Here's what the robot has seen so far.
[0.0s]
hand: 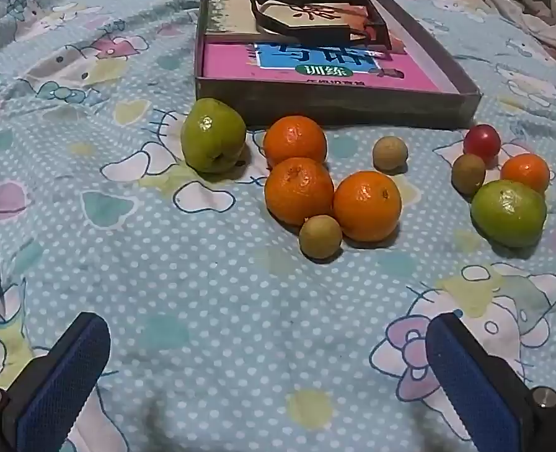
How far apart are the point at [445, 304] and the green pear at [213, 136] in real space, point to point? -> About 157 millimeters
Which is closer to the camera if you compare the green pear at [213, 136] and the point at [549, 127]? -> The green pear at [213, 136]
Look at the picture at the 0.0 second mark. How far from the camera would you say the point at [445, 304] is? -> About 176 millimeters
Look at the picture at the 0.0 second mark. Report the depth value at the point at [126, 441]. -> About 125 millimeters
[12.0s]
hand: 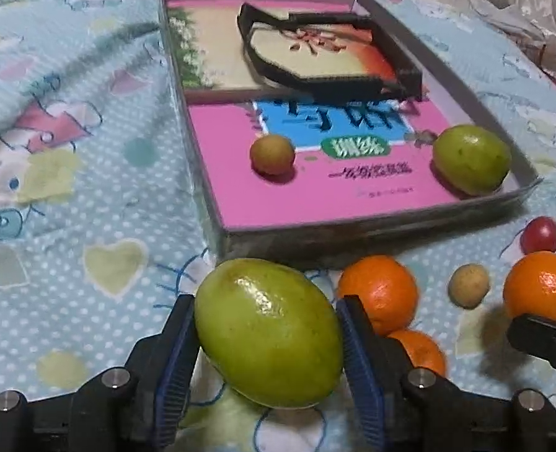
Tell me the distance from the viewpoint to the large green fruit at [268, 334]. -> About 97 millimeters
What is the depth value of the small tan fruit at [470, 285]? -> About 180 millimeters
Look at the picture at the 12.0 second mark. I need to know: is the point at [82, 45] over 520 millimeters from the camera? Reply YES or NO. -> NO
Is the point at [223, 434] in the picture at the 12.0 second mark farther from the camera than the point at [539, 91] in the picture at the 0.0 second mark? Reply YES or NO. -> NO
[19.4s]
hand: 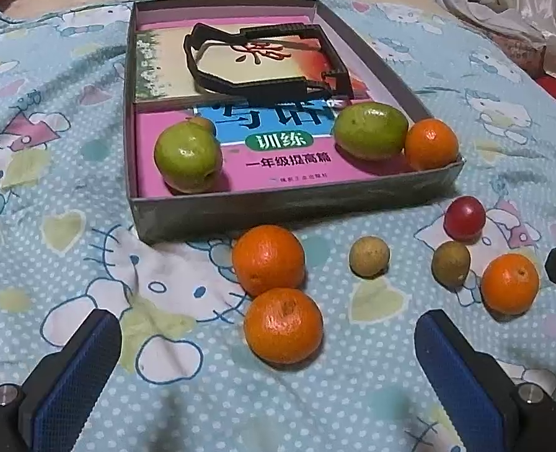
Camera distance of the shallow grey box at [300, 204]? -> About 222 millimeters
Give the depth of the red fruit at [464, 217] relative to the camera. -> About 232 millimeters
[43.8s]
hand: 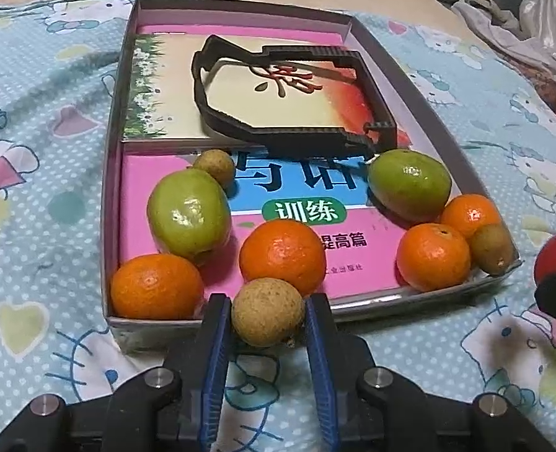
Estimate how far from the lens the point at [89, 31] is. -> About 288 millimeters
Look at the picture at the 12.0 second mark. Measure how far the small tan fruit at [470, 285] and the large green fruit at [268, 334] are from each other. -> About 132 millimeters
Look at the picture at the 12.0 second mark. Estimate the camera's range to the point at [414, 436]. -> About 66 millimeters
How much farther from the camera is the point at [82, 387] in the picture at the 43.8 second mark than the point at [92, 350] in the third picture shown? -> 42 millimeters
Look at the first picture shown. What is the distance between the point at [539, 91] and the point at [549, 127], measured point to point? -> About 89 millimeters
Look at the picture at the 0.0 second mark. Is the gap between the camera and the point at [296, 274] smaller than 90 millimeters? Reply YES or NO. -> NO
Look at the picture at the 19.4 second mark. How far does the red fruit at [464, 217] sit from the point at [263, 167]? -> About 140 millimeters
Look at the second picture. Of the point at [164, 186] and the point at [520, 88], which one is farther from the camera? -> The point at [520, 88]
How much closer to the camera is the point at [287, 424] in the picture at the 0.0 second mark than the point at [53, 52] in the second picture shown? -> 94 millimeters
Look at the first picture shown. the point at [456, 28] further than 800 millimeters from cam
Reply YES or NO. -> NO
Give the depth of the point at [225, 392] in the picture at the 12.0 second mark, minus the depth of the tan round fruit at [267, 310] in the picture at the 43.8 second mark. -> 23 millimeters
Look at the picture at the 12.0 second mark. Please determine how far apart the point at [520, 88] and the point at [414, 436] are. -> About 456 millimeters
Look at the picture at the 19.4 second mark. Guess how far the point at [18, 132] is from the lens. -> About 227 millimeters
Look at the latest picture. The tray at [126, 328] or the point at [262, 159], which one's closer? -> The tray at [126, 328]
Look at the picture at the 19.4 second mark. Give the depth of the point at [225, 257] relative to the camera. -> About 214 millimeters
